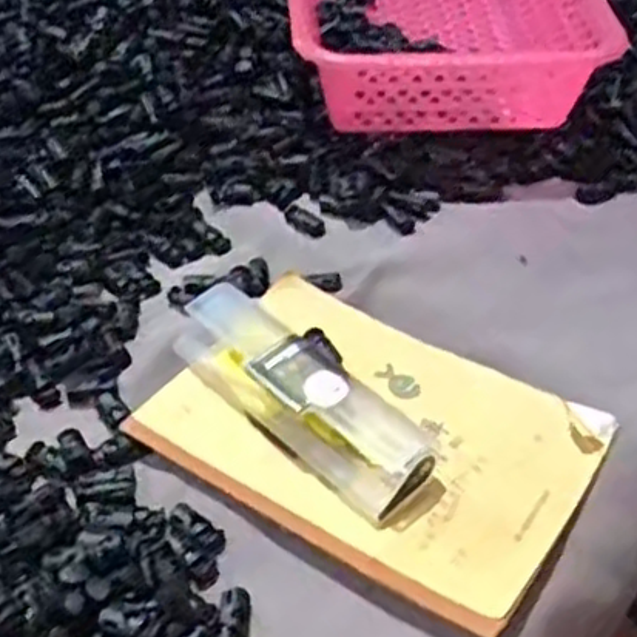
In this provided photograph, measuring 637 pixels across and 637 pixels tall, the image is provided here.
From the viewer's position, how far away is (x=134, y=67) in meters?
0.66

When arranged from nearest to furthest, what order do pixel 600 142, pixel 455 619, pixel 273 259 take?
pixel 455 619 < pixel 273 259 < pixel 600 142

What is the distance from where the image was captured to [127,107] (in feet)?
2.11

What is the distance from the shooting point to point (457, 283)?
549 mm

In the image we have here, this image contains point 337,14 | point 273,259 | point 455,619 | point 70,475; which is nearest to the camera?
point 455,619

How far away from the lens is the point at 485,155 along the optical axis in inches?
25.41

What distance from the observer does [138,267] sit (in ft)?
1.94

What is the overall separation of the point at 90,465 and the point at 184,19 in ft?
1.15

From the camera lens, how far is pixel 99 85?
65.3 cm

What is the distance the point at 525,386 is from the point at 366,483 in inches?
4.22

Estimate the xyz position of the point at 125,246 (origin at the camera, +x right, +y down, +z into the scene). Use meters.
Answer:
(-0.123, -0.046, 0.610)

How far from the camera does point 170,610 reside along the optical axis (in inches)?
16.25

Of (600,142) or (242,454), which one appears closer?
(242,454)

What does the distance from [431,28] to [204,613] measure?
518 mm

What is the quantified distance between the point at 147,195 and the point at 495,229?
22.4 centimetres

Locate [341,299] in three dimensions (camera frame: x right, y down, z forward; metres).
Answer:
(0.013, -0.011, 0.559)

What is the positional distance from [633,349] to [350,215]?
0.19m

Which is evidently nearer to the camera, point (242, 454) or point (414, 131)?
point (242, 454)

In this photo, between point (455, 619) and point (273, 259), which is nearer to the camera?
point (455, 619)

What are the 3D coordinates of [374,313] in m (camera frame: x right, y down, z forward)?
(0.032, -0.003, 0.554)

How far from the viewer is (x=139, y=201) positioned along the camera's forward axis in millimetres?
619

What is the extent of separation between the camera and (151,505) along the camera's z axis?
46.1cm

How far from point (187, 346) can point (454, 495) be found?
0.16 meters
